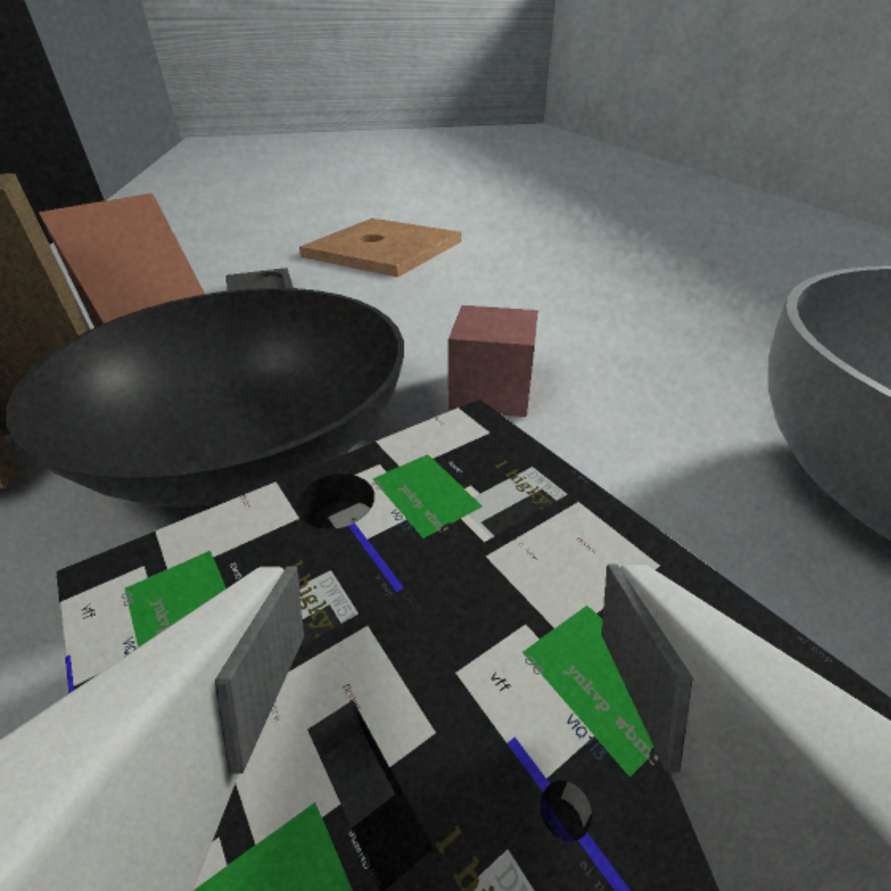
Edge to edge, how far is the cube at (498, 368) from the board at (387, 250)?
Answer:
165 millimeters
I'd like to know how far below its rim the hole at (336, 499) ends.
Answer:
13 millimeters
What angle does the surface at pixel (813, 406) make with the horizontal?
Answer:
83 deg
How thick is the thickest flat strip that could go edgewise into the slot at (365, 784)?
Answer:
11 millimeters
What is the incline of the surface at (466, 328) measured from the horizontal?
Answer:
0 deg
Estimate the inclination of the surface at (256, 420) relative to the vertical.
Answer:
90 deg
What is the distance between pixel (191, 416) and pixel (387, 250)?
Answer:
263 millimeters
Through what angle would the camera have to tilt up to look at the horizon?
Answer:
39 deg
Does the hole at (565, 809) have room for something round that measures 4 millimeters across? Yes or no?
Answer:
Yes
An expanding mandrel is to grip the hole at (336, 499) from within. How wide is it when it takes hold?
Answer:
24 millimeters
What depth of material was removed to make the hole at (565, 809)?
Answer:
9 millimeters
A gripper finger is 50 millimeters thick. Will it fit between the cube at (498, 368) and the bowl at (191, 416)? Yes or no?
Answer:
No
